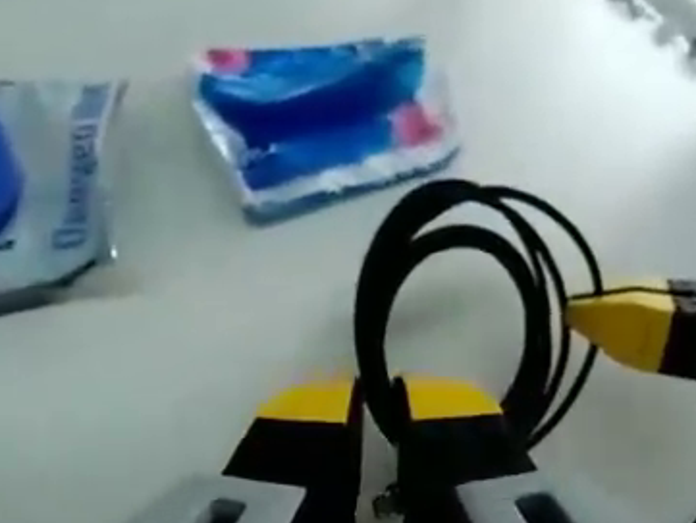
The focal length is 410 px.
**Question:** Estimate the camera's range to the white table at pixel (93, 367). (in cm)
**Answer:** Looks like 12.8 cm.

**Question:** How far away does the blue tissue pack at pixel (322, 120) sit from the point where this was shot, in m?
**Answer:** Close to 0.199 m.

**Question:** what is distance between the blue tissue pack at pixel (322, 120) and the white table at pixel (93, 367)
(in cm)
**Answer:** About 15.6 cm, straight-line.

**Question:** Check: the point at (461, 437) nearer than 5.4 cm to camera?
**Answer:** no

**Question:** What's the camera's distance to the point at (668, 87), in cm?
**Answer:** The point at (668, 87) sits about 48.1 cm away.

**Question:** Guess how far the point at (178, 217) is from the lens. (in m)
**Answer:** Depth: 0.166 m.

